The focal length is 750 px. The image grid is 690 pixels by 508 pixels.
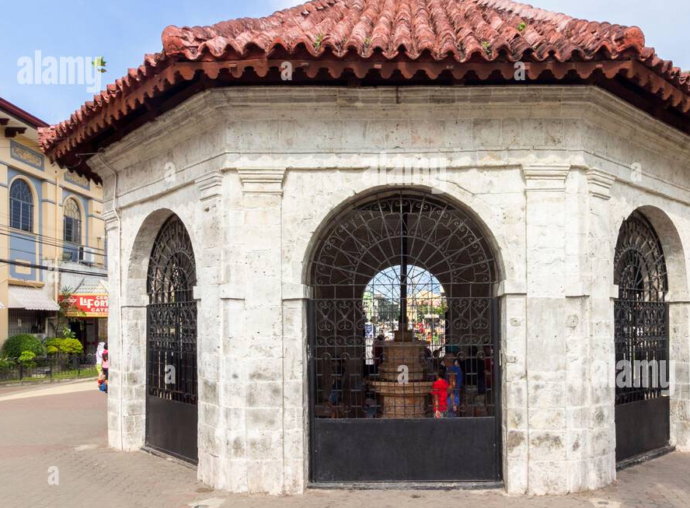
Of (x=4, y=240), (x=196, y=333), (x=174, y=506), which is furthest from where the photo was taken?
(x=4, y=240)

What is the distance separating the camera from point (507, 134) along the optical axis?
7.89m

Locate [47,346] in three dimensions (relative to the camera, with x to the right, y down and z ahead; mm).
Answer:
(-11720, 3623, 30968)

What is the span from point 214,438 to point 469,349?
3022mm

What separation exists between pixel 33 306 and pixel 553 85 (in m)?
27.1

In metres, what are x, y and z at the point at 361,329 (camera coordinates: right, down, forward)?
(0.23, 1.00, 10.10)

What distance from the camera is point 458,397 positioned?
9.49 meters

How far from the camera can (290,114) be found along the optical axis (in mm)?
7965

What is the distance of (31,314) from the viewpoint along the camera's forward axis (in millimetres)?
31921

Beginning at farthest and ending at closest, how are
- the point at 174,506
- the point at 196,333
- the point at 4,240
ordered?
the point at 4,240, the point at 196,333, the point at 174,506

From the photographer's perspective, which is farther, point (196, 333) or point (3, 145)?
point (3, 145)

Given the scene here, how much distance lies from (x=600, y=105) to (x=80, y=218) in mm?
31559

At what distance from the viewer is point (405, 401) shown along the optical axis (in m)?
9.12

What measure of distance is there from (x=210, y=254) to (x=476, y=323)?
3.20m

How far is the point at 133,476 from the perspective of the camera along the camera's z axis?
9.14 m

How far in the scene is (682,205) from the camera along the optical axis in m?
9.92

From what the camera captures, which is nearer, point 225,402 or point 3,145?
point 225,402

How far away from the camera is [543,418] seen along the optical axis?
7773mm

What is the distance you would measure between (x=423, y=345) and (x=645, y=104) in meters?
4.05

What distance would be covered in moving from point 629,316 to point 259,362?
4743 millimetres

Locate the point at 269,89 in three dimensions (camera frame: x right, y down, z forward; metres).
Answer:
(-0.78, -1.71, 7.75)

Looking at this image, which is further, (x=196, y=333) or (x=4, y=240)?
(x=4, y=240)

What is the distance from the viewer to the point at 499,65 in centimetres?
705
